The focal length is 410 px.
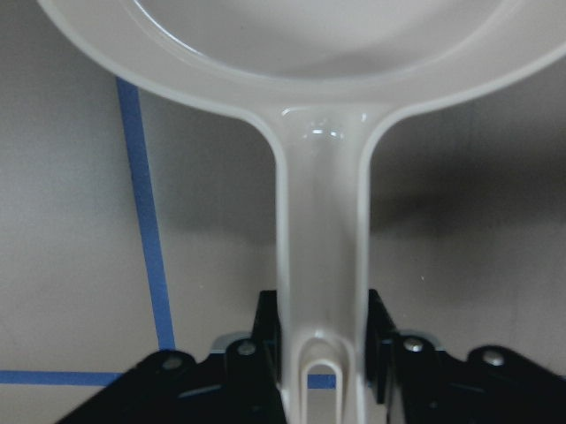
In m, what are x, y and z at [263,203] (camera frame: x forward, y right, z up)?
(0.205, -0.013, 0.004)

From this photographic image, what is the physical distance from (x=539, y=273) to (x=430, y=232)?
0.06 m

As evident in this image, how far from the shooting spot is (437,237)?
205 millimetres

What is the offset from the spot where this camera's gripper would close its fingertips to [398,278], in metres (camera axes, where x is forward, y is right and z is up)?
(0.054, 0.044, 0.004)

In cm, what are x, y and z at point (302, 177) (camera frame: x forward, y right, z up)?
(15.1, 0.5, 1.2)

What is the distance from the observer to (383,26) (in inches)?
6.57

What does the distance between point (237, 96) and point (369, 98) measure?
0.166 feet

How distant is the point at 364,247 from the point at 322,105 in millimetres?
55

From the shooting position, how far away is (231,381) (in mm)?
86

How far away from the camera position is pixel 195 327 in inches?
8.99

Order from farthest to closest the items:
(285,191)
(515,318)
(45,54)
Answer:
(515,318), (45,54), (285,191)

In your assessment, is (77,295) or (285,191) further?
(77,295)

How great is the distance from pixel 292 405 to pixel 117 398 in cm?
8.0

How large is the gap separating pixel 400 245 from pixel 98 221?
0.506 feet

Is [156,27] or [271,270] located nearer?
[156,27]

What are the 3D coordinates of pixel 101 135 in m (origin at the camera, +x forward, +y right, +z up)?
(0.199, -0.091, 0.036)

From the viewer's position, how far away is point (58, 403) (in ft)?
0.82

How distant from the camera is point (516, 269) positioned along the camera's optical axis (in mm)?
208

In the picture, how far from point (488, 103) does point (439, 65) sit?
3.5 cm

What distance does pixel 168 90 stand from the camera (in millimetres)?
156

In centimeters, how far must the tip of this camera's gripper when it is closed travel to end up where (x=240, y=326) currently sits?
8.2

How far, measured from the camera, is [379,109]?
0.15 metres

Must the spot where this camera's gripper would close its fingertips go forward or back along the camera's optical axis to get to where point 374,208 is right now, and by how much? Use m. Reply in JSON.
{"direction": "forward", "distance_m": 0.043}

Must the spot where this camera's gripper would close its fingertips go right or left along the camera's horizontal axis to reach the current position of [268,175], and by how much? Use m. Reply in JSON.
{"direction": "left", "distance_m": 0.022}

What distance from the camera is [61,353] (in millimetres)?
239

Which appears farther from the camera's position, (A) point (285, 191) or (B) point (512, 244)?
(B) point (512, 244)

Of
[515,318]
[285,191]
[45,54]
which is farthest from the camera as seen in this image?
[515,318]
